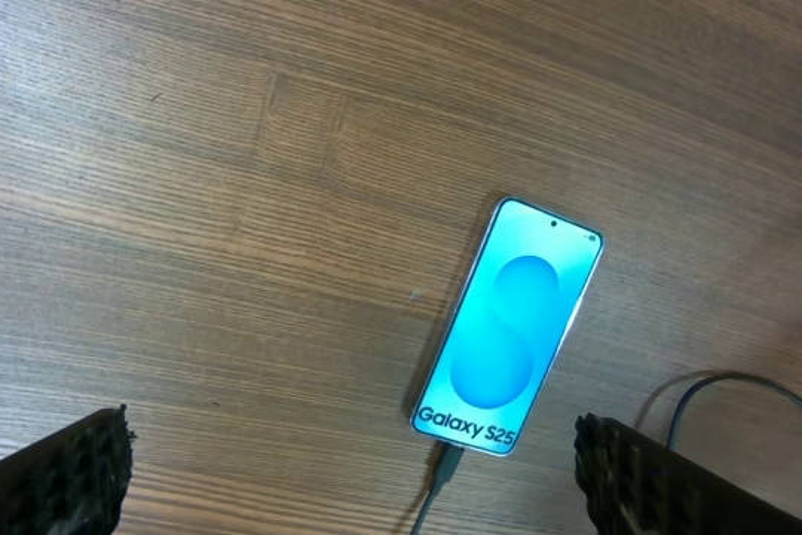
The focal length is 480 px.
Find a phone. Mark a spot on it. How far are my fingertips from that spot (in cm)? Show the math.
Where the fingertips would meet: pixel (358, 439), depth ≈ 9.5 cm
Phone: pixel (538, 251), depth ≈ 27.3 cm
Forward = object depth - fingertip depth = 27.3 - 9.5 = 17.8 cm
Right of the fingertips ≈ 10.0 cm
Down from the fingertips ≈ -4.4 cm
Distance = √(forward² + right² + down²) = √(17.8² + 10.0² + (-4.4)²) = 20.9 cm
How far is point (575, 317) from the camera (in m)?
0.295
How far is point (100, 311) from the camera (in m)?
0.248
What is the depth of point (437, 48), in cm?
25.2
